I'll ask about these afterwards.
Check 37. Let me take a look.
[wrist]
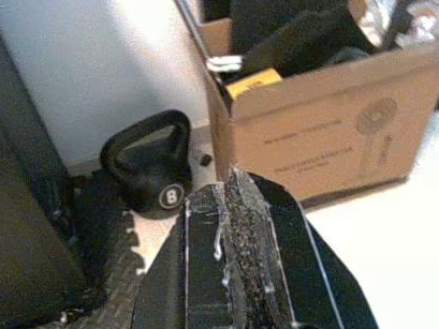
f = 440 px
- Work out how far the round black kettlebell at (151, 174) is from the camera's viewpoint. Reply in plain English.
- I'd say 90.7 cm.
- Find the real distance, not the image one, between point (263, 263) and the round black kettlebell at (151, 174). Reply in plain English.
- Roughly 84.9 cm in a straight line.
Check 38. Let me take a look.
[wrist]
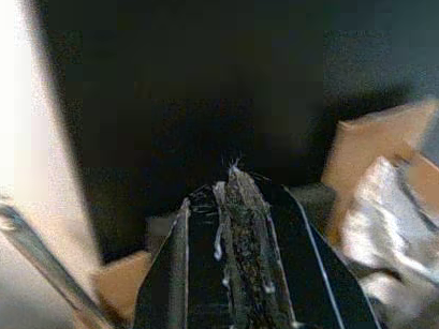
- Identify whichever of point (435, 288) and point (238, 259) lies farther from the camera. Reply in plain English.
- Point (435, 288), I'd say.
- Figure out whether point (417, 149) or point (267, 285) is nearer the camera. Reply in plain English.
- point (267, 285)
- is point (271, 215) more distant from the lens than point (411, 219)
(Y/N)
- N.
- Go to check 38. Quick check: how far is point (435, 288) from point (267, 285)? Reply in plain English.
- Approximately 43.0 cm.
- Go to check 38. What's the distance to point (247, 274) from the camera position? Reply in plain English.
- That's 7.1 cm.
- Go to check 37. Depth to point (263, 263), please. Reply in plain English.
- I'd estimate 7.1 cm.
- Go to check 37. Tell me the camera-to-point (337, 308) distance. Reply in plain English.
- Its depth is about 6.7 cm.
